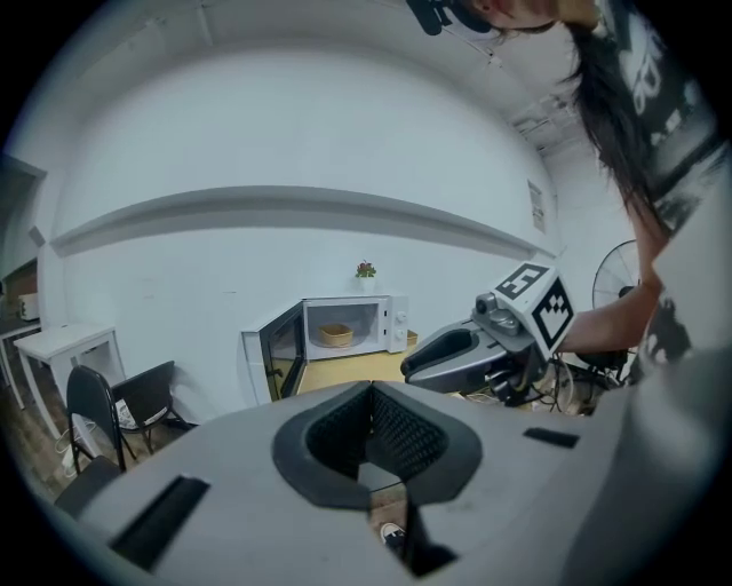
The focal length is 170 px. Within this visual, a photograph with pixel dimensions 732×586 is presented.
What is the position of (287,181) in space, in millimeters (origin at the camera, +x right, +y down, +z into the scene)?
(-371, -520, 680)

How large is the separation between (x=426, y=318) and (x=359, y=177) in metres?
0.955

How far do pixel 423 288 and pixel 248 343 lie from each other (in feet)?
3.475

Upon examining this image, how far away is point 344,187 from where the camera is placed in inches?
29.96

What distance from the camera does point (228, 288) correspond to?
0.772m

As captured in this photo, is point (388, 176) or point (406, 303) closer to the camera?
point (406, 303)

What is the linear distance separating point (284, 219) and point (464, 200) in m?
1.139

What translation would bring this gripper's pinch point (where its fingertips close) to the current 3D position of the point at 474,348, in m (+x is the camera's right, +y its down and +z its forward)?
(0.099, 0.002, 0.043)

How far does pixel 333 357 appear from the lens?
2.181ft

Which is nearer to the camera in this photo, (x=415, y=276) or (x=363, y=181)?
(x=363, y=181)

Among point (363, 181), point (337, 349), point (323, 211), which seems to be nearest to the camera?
point (337, 349)

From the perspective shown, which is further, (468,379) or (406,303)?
(406,303)

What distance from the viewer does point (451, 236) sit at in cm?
116.7

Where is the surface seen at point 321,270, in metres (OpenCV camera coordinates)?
(-0.247, -0.122, 0.918)

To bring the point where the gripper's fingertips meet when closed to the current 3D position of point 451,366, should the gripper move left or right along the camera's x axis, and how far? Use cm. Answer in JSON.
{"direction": "right", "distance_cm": 7.0}

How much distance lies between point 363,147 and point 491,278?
142.6 cm

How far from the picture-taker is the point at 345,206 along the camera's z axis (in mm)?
928

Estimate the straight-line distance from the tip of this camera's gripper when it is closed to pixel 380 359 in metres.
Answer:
0.607

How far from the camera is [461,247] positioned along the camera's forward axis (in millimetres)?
1206

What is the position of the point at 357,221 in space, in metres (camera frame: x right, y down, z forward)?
(-0.058, -0.415, 0.955)

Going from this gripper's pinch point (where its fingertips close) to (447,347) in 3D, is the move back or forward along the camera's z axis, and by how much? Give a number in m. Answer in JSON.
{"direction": "forward", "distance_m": 0.092}

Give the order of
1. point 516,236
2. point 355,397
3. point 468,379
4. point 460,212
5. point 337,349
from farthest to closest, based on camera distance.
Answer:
1. point 516,236
2. point 460,212
3. point 337,349
4. point 468,379
5. point 355,397

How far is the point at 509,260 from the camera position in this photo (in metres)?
1.426

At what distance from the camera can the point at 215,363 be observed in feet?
2.500

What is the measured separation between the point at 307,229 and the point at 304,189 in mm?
214

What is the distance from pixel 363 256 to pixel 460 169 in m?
0.947

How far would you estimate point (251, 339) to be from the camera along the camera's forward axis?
23.3cm
